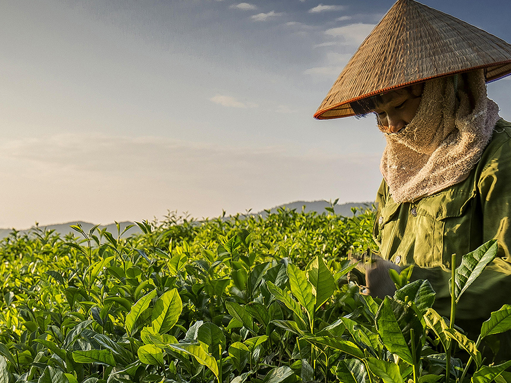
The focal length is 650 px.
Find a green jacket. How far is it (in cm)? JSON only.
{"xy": [478, 221], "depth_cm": 123.3}
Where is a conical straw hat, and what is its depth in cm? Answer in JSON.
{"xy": [417, 56], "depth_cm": 124.6}
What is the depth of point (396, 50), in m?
1.280
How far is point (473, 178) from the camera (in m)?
1.222
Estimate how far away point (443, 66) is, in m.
1.205
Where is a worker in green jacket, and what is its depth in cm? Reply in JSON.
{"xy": [449, 162], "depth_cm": 125.1}
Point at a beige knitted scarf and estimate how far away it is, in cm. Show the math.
Pixel: (440, 138)
Opposite edges: (394, 199), (484, 76)
Apparent size = √((484 − 394)² + (199 − 76)²) = 152 px
True size ≈ 29.9 cm
Distance from the camera = focal length × true size ÷ apparent size = 650 × 29.9 ÷ 152 = 127.9 cm
